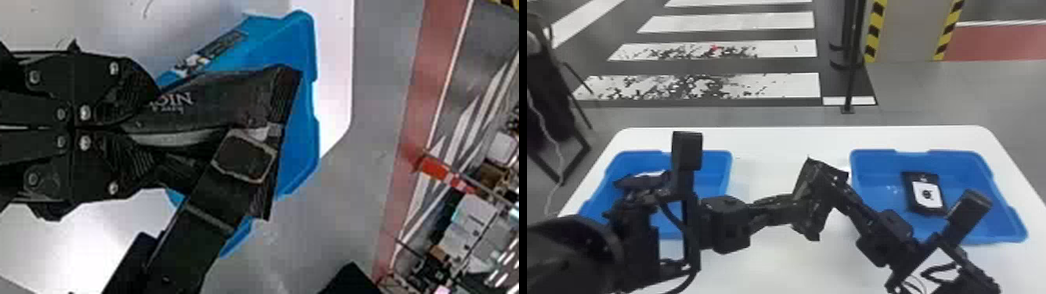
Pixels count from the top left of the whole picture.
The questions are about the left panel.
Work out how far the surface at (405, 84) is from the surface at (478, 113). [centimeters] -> 350.9 centimeters
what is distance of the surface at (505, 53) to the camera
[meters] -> 5.327 meters
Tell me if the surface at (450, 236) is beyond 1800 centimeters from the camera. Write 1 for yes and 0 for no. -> 0
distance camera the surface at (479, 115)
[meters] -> 6.152 meters
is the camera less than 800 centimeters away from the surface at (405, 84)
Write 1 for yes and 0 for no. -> 1
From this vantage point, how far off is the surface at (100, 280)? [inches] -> 21.9 inches
